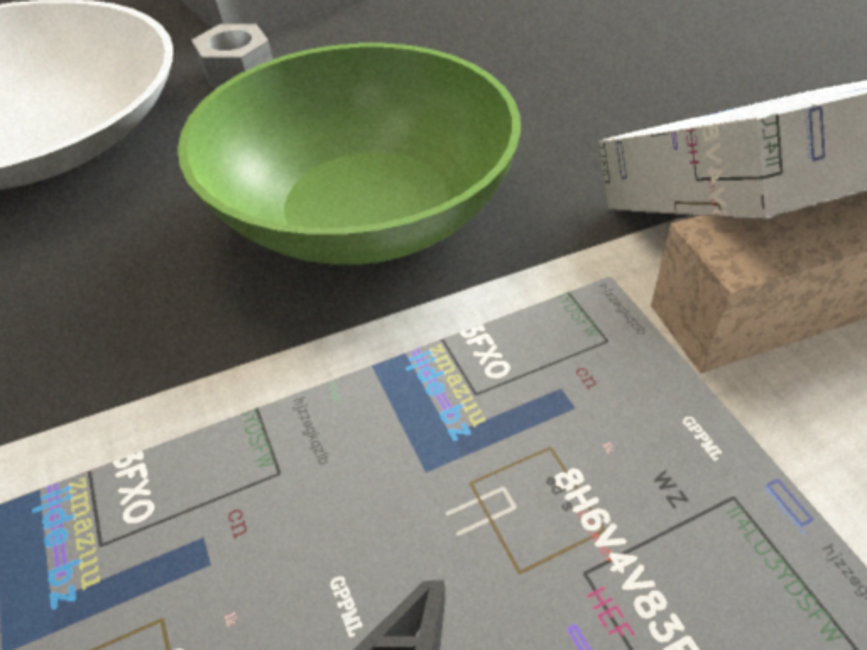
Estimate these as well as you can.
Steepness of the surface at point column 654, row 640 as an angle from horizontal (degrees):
0
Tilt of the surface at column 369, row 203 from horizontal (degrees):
0
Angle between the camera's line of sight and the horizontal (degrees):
47
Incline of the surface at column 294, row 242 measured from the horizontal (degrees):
72
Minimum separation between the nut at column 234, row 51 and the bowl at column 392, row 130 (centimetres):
5.6
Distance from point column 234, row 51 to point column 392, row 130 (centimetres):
9.8
